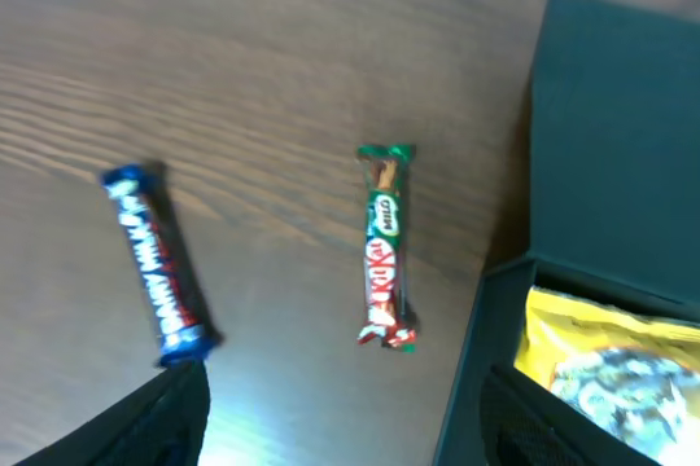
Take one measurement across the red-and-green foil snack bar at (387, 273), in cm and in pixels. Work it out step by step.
Physical size ≈ 13.3 cm
Opposite edges: (386, 147), (388, 347)
Size in the image = √((388 − 386)² + (347 − 147)²) = 200 px
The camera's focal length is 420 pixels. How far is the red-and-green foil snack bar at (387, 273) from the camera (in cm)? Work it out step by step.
Depth = focal length × physical size ÷ size in the image = 420 × 13.3 ÷ 200 = 27.9 cm
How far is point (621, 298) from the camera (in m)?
0.220
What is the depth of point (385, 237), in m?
0.270
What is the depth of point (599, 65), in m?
0.319
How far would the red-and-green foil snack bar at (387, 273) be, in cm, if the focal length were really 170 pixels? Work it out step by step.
Depth = focal length × physical size ÷ size in the image = 170 × 13.3 ÷ 200 = 11.3 cm
